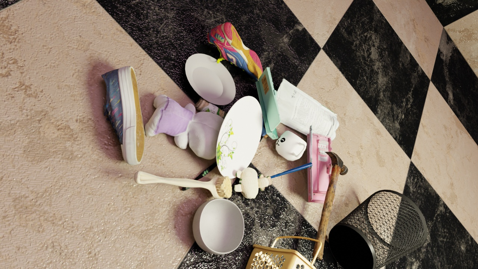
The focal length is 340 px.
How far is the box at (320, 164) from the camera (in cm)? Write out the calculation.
Edge pixels: (311, 126), (312, 202)
Real size across the line of sight ≈ 24.8 cm
Apparent size = √((312 - 311)² + (202 - 126)²) = 76 px
Distance from the camera = focal length · real size / apparent size = 340 · 24.8 / 76 = 110.9 cm
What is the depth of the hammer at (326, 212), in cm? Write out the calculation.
Edge pixels: (335, 153), (321, 259)
Real size across the line of sight ≈ 32.4 cm
Apparent size = √((335 - 321)² + (259 - 153)²) = 107 px
Distance from the camera = focal length · real size / apparent size = 340 · 32.4 / 107 = 103.0 cm
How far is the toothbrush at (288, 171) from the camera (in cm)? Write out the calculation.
Edge pixels: (270, 178), (312, 164)
Real size across the line of sight ≈ 12.9 cm
Apparent size = √((312 - 270)² + (178 - 164)²) = 44 px
Distance from the camera = focal length · real size / apparent size = 340 · 12.9 / 44 = 99.7 cm
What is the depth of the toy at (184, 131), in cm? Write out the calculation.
Edge pixels: (145, 125), (215, 153)
Real size across the line of sight ≈ 19.6 cm
Apparent size = √((215 - 145)² + (153 - 125)²) = 75 px
Distance from the camera = focal length · real size / apparent size = 340 · 19.6 / 75 = 88.9 cm
